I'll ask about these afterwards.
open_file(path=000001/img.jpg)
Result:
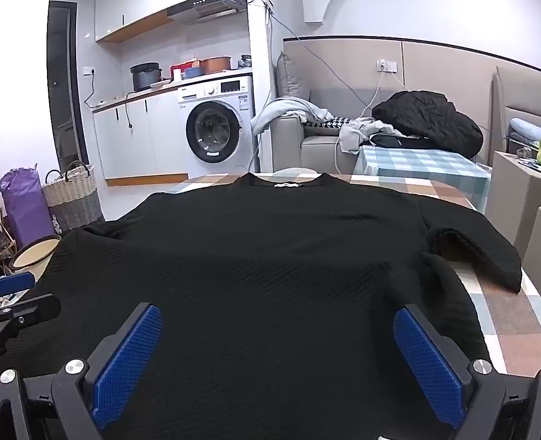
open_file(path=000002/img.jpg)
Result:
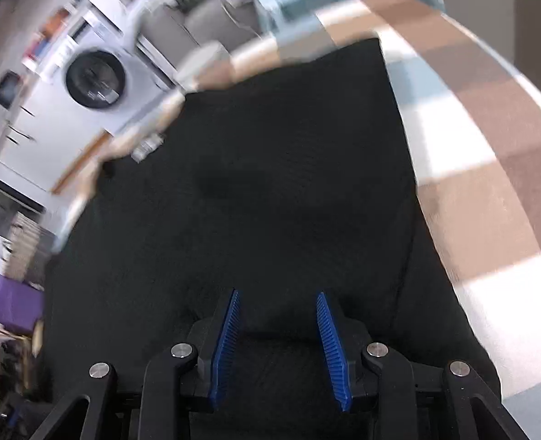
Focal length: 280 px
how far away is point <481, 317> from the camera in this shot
Approx. 0.4 ft
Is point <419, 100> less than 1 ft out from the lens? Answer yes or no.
Yes
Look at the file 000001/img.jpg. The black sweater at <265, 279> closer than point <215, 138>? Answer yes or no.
Yes
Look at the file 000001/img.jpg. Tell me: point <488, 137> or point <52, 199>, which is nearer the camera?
Point <52, 199>
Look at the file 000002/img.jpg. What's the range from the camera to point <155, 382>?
Approx. 0.2 ft
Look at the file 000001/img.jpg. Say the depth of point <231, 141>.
Approx. 7.2 ft
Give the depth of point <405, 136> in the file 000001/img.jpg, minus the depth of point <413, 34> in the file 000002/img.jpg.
4.8 ft
